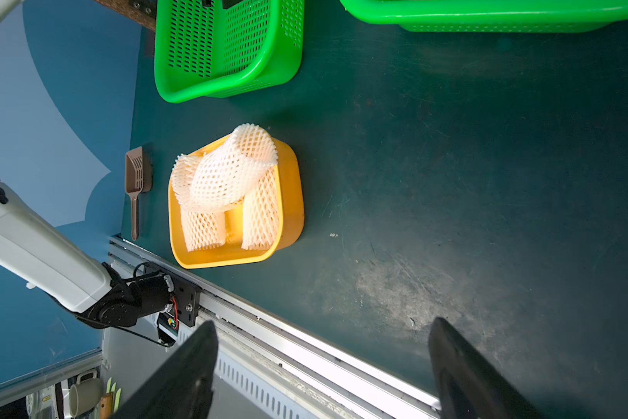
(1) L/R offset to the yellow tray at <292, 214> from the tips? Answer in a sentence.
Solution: The left/right gap between the gripper fingers and the yellow tray at <292, 214> measures 35mm left.
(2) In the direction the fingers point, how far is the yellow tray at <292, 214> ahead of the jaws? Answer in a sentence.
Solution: Along the gripper's pointing direction, the yellow tray at <292, 214> lies ahead of the fingertips by 226mm.
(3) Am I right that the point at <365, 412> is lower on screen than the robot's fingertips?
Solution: Yes.
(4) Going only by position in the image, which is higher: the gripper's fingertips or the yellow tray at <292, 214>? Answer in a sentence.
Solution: The yellow tray at <292, 214> is higher in the image.
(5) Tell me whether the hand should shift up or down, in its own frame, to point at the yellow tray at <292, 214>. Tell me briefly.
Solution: Go down.
